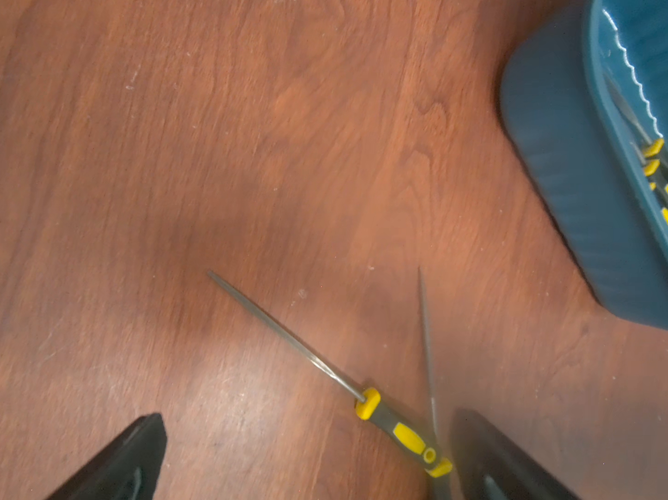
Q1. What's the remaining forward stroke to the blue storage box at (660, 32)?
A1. around 0.21 meters

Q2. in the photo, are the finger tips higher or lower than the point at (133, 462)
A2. higher

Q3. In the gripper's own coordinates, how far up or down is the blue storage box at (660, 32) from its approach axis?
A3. up 0.12 meters

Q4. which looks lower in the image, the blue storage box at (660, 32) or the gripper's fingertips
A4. the gripper's fingertips

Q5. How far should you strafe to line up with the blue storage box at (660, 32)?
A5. right 0.26 meters

